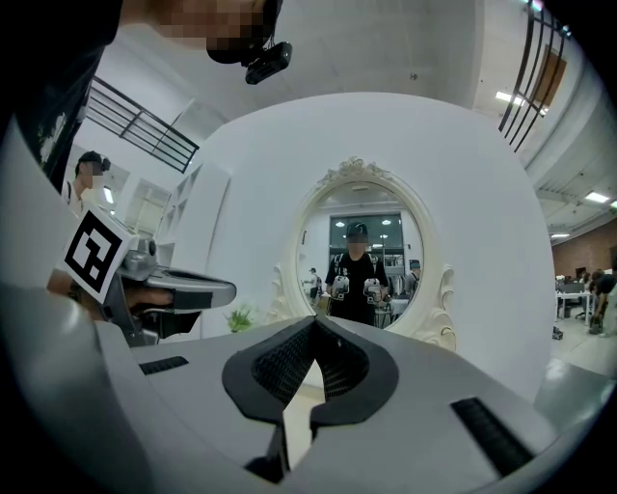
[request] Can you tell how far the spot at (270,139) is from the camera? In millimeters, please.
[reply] 897 millimeters
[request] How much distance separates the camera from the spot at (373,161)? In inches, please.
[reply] 19.9 inches
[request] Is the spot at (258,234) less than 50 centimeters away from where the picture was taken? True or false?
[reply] False
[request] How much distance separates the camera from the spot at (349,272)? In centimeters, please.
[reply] 47.8 centimeters
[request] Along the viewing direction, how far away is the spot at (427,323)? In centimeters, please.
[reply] 31.2 centimeters
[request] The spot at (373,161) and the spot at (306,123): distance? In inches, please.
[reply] 23.4 inches
